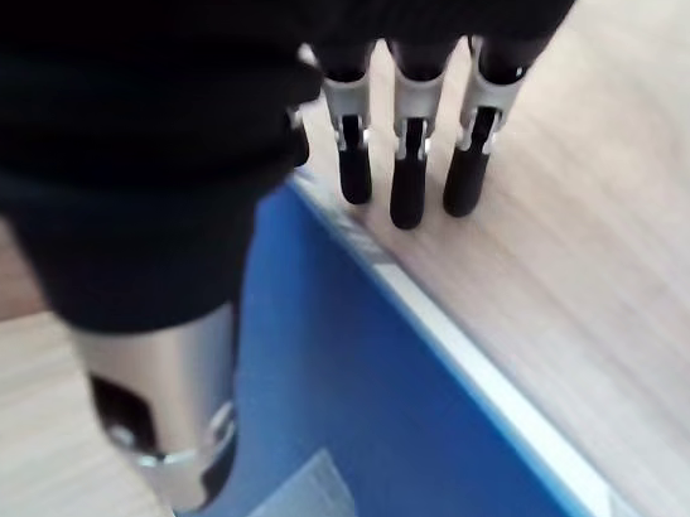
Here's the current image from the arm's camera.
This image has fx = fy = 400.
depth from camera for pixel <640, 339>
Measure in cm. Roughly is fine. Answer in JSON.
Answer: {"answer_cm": 14}
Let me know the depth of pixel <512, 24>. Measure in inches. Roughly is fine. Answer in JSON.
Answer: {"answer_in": 3}
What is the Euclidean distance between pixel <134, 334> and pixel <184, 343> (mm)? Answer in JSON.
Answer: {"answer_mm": 8}
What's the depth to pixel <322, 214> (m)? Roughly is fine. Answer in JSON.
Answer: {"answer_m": 0.11}
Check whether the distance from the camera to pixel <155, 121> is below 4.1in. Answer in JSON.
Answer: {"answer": true}
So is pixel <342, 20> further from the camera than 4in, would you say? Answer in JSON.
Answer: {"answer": false}
